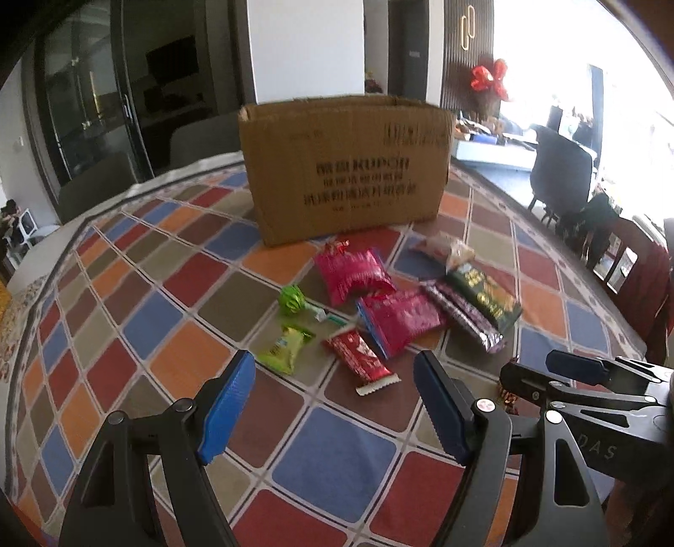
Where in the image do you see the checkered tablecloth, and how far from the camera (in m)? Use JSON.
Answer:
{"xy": [177, 320], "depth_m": 0.230}

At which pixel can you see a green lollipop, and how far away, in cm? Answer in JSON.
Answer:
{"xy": [291, 300], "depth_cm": 21.7}

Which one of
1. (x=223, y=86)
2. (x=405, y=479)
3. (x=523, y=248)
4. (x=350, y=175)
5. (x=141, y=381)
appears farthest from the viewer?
(x=223, y=86)

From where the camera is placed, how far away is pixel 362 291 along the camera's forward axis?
0.812 ft

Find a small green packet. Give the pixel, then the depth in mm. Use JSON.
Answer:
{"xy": [287, 347], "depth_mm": 195}

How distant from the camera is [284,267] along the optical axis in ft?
0.904

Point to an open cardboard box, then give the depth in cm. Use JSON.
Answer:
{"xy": [346, 168], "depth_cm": 24.4}

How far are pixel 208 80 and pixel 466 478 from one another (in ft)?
5.832

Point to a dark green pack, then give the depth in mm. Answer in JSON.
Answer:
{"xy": [485, 295], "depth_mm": 226}

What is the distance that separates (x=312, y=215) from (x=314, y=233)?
0.026 metres

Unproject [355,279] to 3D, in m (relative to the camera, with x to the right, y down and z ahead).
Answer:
(0.018, -0.006, 0.225)

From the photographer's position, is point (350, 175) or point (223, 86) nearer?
point (350, 175)

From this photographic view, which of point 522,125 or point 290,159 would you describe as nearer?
point 290,159

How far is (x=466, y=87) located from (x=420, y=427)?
290.5 cm

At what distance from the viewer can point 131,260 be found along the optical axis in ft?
0.995

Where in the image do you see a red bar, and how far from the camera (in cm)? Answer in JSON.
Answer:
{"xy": [362, 358], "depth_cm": 18.3}

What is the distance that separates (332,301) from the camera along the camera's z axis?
23.1 centimetres

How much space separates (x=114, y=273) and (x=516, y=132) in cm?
367.6

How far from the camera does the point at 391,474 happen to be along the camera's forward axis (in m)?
0.138

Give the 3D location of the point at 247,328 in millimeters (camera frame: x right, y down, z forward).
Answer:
(-78, 38, 224)

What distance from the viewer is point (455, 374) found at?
7.34 inches

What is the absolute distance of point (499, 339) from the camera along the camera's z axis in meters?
0.194

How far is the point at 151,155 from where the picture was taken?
7.717 ft
